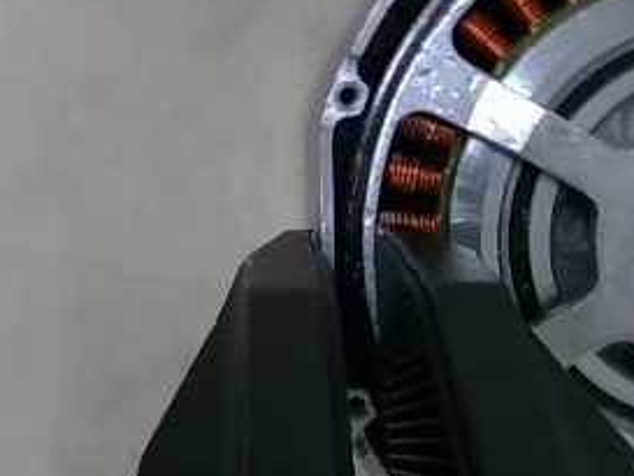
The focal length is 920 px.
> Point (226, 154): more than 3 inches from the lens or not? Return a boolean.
true
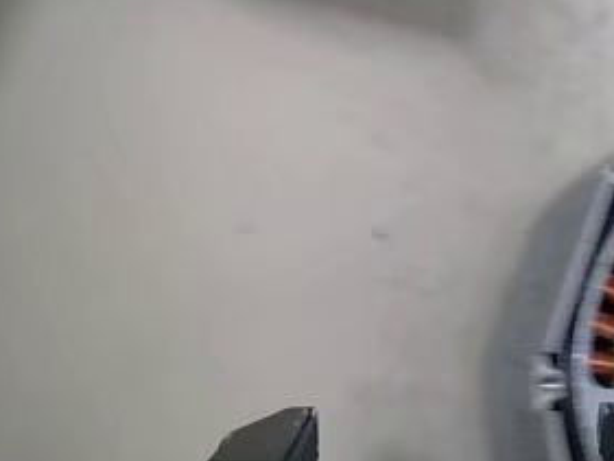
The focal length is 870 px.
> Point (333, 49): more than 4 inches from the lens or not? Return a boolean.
true
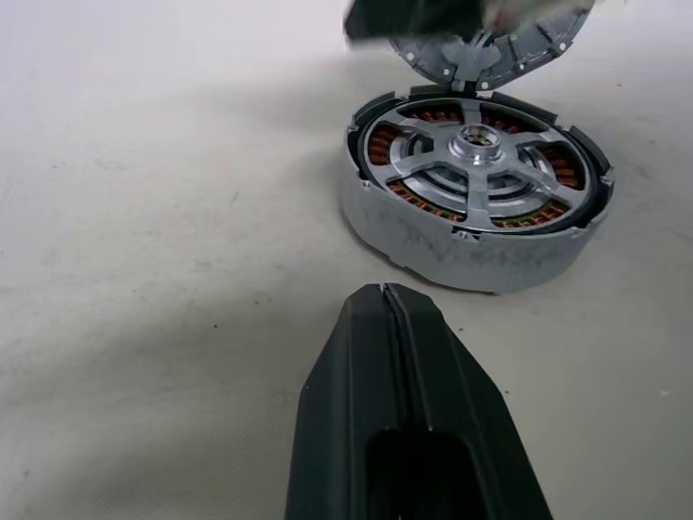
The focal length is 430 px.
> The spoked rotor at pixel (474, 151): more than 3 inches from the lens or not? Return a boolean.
true
